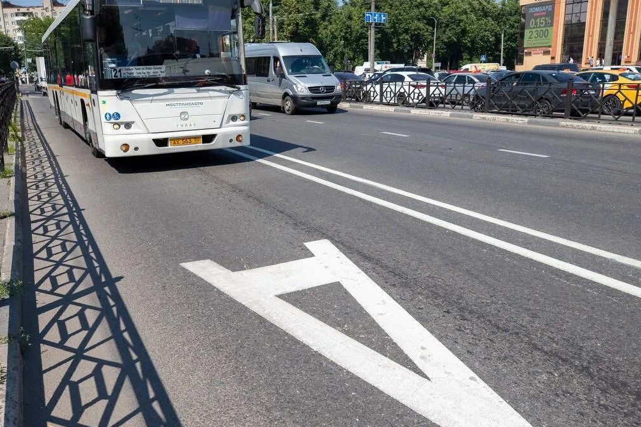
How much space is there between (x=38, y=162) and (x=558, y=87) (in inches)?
603

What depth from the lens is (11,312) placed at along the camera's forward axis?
12.4 feet

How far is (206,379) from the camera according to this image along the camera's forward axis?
323 cm

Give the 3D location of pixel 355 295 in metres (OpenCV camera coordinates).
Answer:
(0.26, 0.60, 4.30)

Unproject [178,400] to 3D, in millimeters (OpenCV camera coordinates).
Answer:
(-740, 973, 3031)

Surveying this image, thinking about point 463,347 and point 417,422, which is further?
point 463,347

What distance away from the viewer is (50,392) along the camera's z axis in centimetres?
313

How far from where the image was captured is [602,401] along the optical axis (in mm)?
2950

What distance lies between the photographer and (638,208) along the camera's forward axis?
266 inches

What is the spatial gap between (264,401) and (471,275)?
7.41 ft

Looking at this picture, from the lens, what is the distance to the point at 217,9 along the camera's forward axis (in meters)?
9.62

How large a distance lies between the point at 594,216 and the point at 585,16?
60706mm

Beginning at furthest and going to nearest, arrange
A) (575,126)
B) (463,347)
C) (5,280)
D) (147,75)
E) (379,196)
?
(575,126) > (147,75) > (379,196) > (5,280) > (463,347)

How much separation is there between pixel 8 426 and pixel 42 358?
932 millimetres

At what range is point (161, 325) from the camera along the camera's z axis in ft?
12.8

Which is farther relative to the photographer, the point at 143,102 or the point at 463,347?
the point at 143,102

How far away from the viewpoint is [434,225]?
6054mm

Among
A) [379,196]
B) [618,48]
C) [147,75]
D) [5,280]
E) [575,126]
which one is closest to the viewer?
[5,280]

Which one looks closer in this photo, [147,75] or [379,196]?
[379,196]

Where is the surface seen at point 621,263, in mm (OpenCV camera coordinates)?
(2467, 406, 4868)

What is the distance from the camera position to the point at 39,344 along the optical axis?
144 inches

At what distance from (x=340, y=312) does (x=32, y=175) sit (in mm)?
7799

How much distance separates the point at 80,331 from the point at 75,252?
6.13 feet
